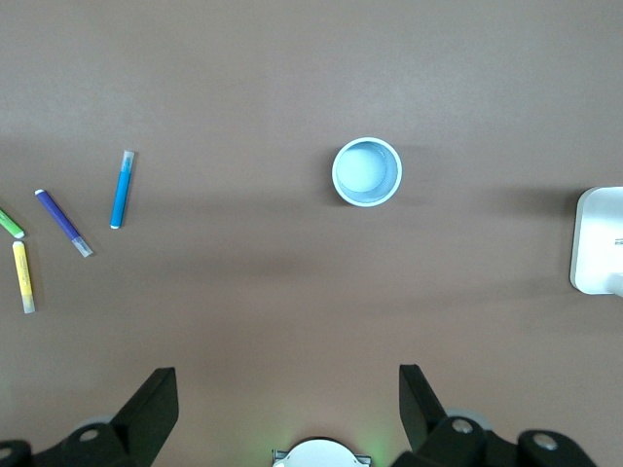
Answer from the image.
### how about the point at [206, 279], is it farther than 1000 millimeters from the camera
No.

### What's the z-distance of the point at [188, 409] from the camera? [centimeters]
71.0 centimeters.

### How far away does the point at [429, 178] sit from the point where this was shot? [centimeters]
57.9 centimeters.

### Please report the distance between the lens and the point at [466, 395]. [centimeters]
66.3 centimeters.

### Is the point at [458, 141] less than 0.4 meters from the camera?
No.

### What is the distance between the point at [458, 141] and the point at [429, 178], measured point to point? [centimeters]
6.8 centimeters.

